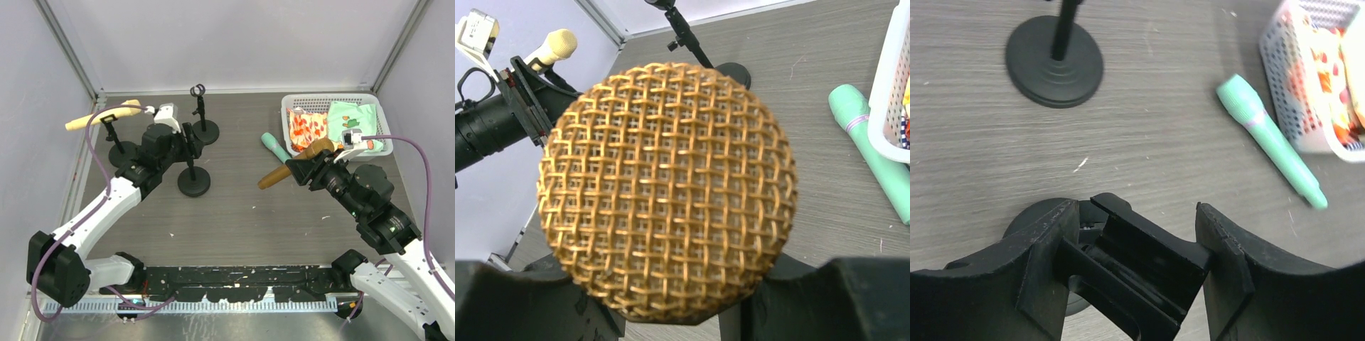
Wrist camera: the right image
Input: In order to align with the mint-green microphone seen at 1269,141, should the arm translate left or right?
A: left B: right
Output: B
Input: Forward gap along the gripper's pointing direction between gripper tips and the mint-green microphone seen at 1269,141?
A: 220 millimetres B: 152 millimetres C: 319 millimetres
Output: A
